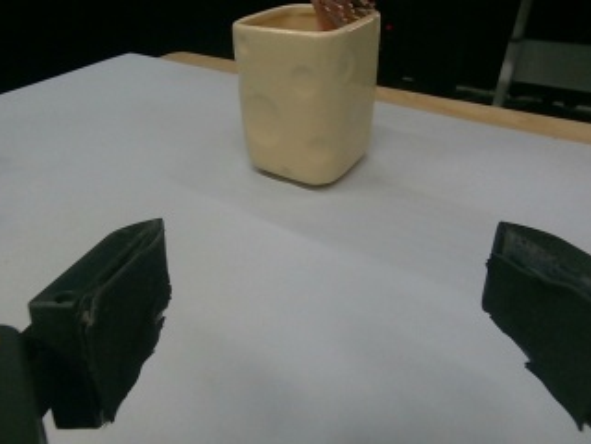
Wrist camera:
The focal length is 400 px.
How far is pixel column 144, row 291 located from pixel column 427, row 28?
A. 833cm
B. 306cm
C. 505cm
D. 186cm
D
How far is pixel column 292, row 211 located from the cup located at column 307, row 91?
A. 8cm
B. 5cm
A
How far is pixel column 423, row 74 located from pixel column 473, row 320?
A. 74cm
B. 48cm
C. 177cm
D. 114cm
C
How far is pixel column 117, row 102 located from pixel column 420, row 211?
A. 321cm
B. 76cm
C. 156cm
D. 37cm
D
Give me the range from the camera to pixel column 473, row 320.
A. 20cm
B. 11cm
A
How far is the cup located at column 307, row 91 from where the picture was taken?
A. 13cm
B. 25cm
B
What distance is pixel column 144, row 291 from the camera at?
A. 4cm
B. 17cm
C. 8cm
C
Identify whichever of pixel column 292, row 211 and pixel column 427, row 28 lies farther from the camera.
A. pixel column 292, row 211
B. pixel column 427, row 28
B
